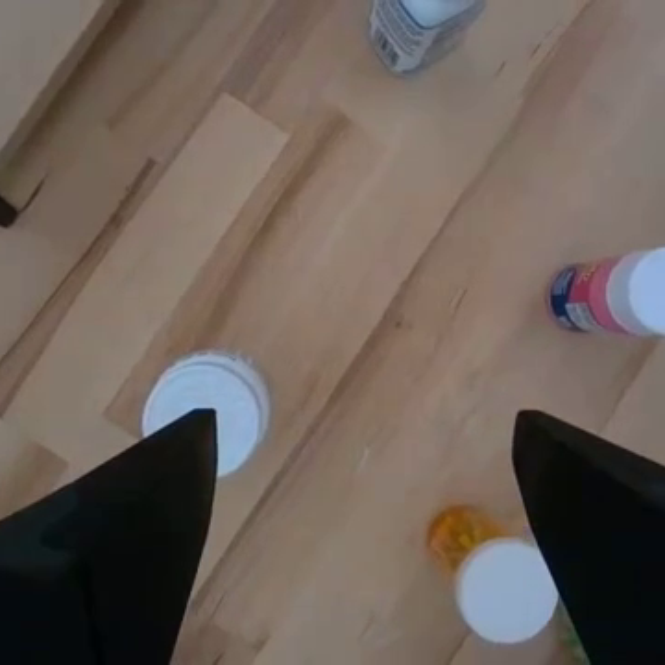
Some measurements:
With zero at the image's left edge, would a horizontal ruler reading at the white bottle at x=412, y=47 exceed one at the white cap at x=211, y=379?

Yes.

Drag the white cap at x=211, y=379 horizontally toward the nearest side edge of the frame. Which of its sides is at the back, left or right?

Right.

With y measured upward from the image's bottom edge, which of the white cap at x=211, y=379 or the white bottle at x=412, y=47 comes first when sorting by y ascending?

The white cap.

